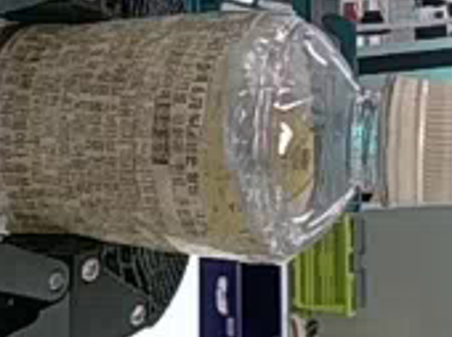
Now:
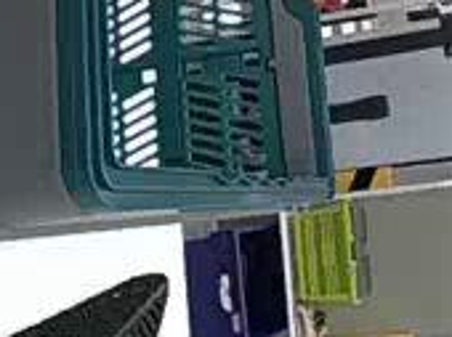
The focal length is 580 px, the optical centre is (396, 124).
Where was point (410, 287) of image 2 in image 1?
[404, 303]
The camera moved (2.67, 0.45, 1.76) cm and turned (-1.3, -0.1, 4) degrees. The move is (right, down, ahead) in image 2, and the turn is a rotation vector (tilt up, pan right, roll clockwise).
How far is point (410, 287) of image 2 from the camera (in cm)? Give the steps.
Same point in image 1: (404, 303)
Lens distortion: small
Without the rotation = (404, 303) rotated by (1.3, 0.1, -4) degrees = (417, 288)
Parallax in x = 417 − 410 = 7 px, too small to triangulate
Depth ≈ 214.3 cm
